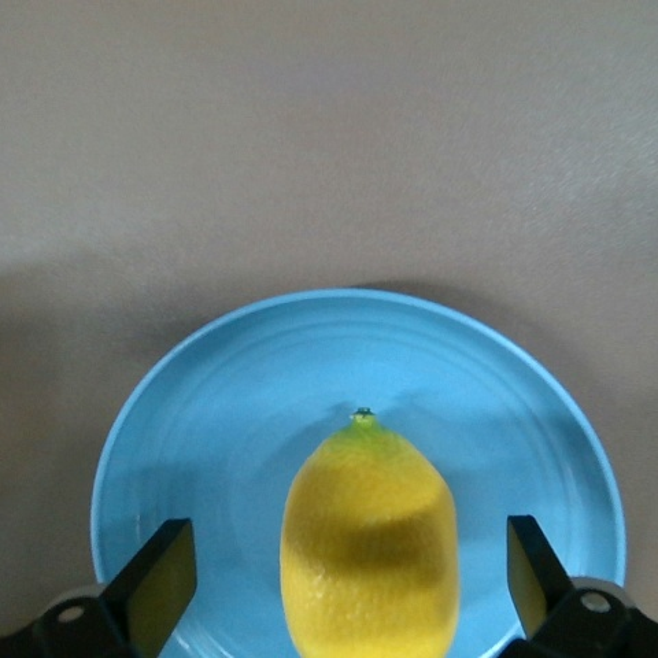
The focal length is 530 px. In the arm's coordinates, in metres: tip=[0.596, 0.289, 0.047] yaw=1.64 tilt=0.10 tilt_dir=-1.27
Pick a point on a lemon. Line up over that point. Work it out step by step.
Lemon: at (370, 579)
Spot straight below the gripper: (352, 524)
Error right in the image ≈ 0.007 m
Error up in the image ≈ -0.014 m
Image right, in the arm's axes = (cos(yaw), sin(yaw)) = (cos(1.64), sin(1.64)) = (-0.069, 0.998)
Image up, in the arm's axes = (-sin(yaw), cos(yaw)) = (-0.998, -0.069)
Move = error right * image right + error up * image up = 0.007 * (-0.069, 0.998) + (-0.014) * (-0.998, -0.069) = (0.013, 0.008) m
Goal = tip + move = (0.596, 0.289) + (0.013, 0.008) = (0.609, 0.297) m
Distance to move = sqrt(0.013^2 + 0.008^2) = 0.015 m
Already lined up (within 0.02 m)? 0.015 < 0.02, so yes
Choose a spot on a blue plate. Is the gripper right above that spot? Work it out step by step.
Blue plate: at (209, 444)
Spot straight below the gripper: (352, 524)
Error right in the image ≈ -0.064 m
Error up in the image ≈ 0.008 m
Image right, in the arm's axes = (cos(yaw), sin(yaw)) = (cos(1.64), sin(1.64)) = (-0.069, 0.998)
Image up, in the arm's axes = (-sin(yaw), cos(yaw)) = (-0.998, -0.069)
Move = error right * image right + error up * image up = -0.064 * (-0.069, 0.998) + 0.008 * (-0.998, -0.069) = (-0.004, -0.064) m
Goal = tip + move = (0.596, 0.289) + (-0.004, -0.064) = (0.592, 0.225) m
Distance to move = sqrt((-0.004)^2 + (-0.064)^2) = 0.064 m
Lined up (within 0.02 m)? 0.064 >= 0.02, so no
